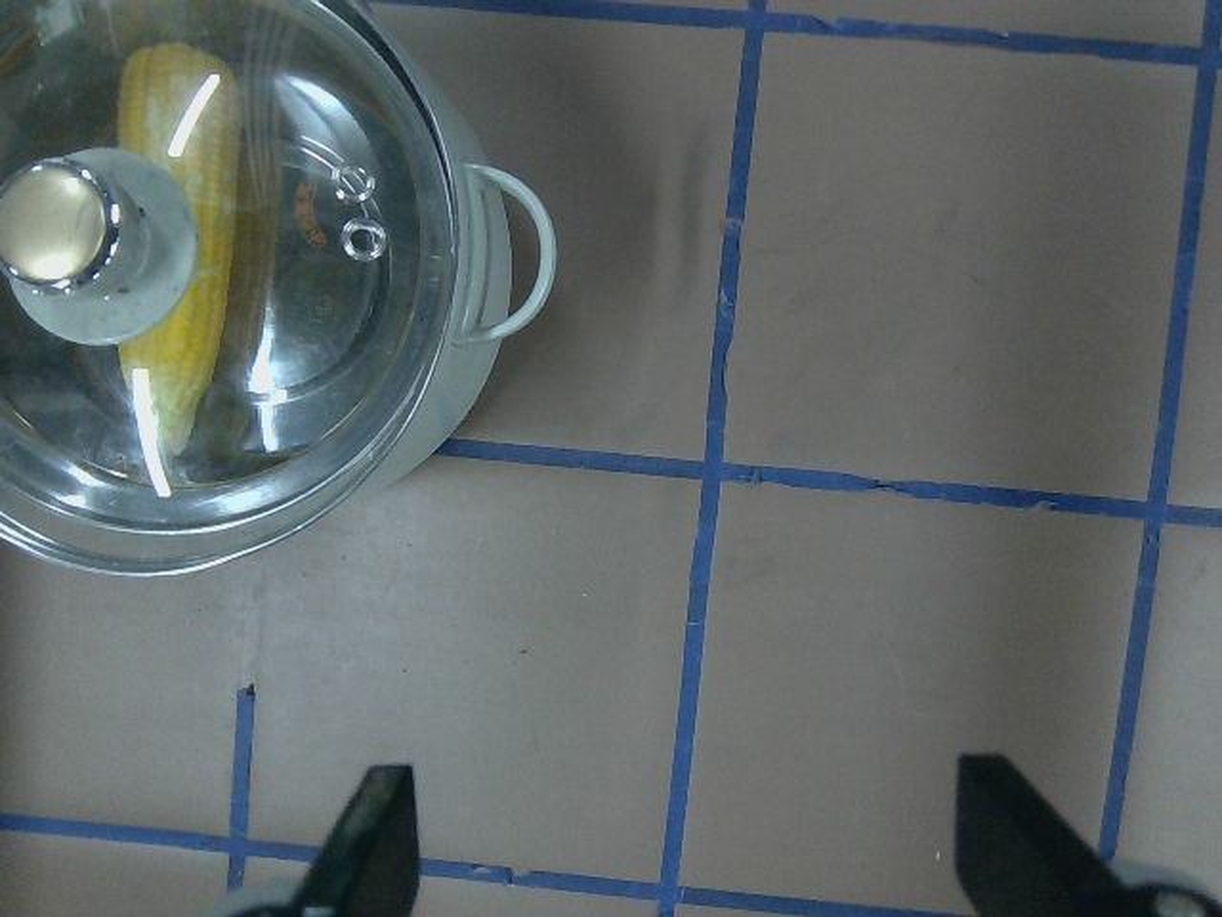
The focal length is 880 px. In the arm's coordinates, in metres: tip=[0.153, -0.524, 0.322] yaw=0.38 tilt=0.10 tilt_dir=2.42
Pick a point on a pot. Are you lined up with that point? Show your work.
Pot: pixel (256, 316)
Spot straight below the gripper: (666, 561)
Gap right in the image ≈ -0.189 m
Gap up in the image ≈ 0.125 m
Image right, in the arm's axes = (cos(yaw), sin(yaw)) = (cos(0.38), sin(0.38)) = (0.929, 0.371)
Image up, in the arm's axes = (-sin(yaw), cos(yaw)) = (-0.371, 0.929)
Move = gap right · image right + gap up · image up = -0.189 · (0.929, 0.371) + 0.125 · (-0.371, 0.929) = (-0.222, 0.046) m
Goal = tip + move = (0.153, -0.524) + (-0.222, 0.046) = (-0.069, -0.478) m
Length of the move = √((-0.222)² + 0.046²) = 0.227 m
Lined up (within 0.02 m)? 0.227 ≥ 0.02, so no
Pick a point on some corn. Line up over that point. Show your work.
Corn: pixel (167, 77)
Spot straight below the gripper: (666, 561)
Gap right in the image ≈ -0.214 m
Gap up in the image ≈ 0.224 m
Image right, in the arm's axes = (cos(yaw), sin(yaw)) = (cos(0.38), sin(0.38)) = (0.929, 0.371)
Image up, in the arm's axes = (-sin(yaw), cos(yaw)) = (-0.371, 0.929)
Move = gap right · image right + gap up · image up = -0.214 · (0.929, 0.371) + 0.224 · (-0.371, 0.929) = (-0.282, 0.129) m
Goal = tip + move = (0.153, -0.524) + (-0.282, 0.129) = (-0.129, -0.395) m
Length of the move = √((-0.282)² + 0.129²) = 0.310 m
Already lined up (within 0.02 m)? 0.310 ≥ 0.02, so no
